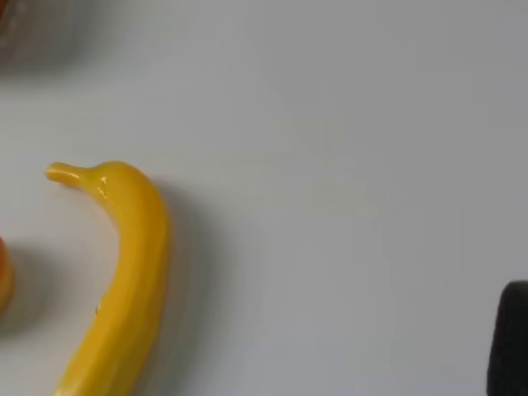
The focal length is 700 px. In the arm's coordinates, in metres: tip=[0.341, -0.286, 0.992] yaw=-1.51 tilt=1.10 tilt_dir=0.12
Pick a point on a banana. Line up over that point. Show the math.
Banana: pixel (104, 366)
Spot straight below the gripper: below the image
Offset right in the image ≈ -0.067 m
Offset up in the image ≈ 0.082 m
Image right, in the arm's axes = (cos(yaw), sin(yaw)) = (cos(-1.51), sin(-1.51)) = (0.061, -0.998)
Image up, in the arm's axes = (-sin(yaw), cos(yaw)) = (0.998, 0.061)
Move = offset right × image right + offset up × image up = -0.067 × (0.061, -0.998) + 0.082 × (0.998, 0.061) = (0.078, 0.072) m
New position = tip + move = (0.341, -0.286) + (0.078, 0.072) = (0.419, -0.214) m
Distance to move = √(0.078² + 0.072²) = 0.106 m
Already lined up (within 0.02 m)? 0.106 ≥ 0.02, so no
